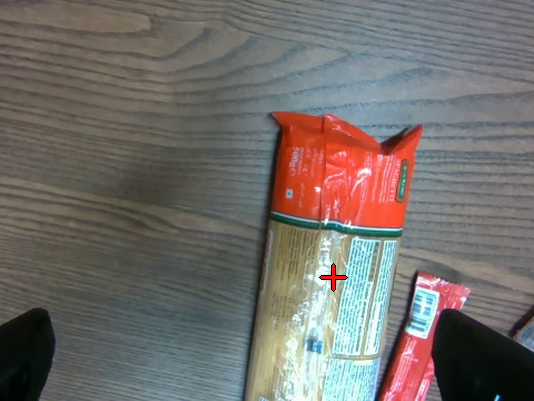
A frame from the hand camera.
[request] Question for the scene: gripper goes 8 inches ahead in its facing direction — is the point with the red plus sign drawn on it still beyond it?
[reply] No
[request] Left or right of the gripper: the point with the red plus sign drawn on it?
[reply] Right
